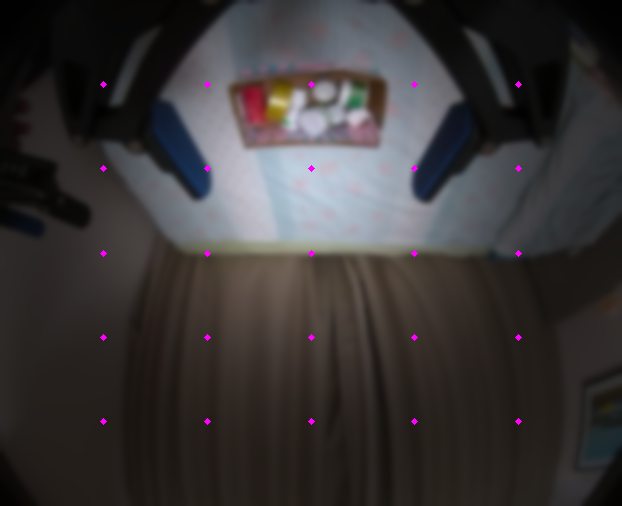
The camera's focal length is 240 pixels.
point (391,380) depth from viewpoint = 761 mm.
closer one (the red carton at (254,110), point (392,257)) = The red carton at (254,110).
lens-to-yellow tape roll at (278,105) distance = 419 mm.
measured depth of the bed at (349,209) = 805 mm.
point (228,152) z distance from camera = 620 mm.
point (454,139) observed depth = 69 mm.
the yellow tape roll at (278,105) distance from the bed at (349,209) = 458 mm.
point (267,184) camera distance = 728 mm.
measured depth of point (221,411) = 725 mm.
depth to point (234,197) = 778 mm.
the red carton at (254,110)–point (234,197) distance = 363 mm.
